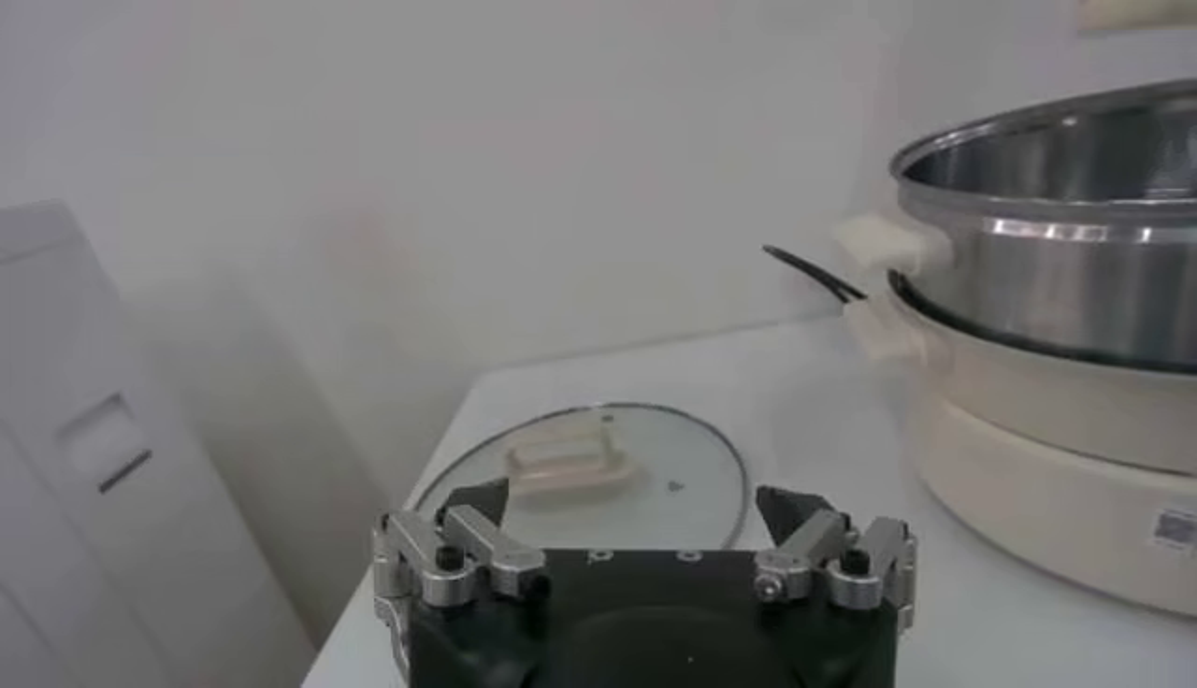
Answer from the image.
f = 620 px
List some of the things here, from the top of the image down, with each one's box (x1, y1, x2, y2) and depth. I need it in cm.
1. stainless steel steamer pot: [890, 80, 1197, 372]; 26.2 cm
2. white cabinet: [0, 204, 312, 688]; 57.8 cm
3. glass pot lid: [415, 402, 748, 550]; 47.6 cm

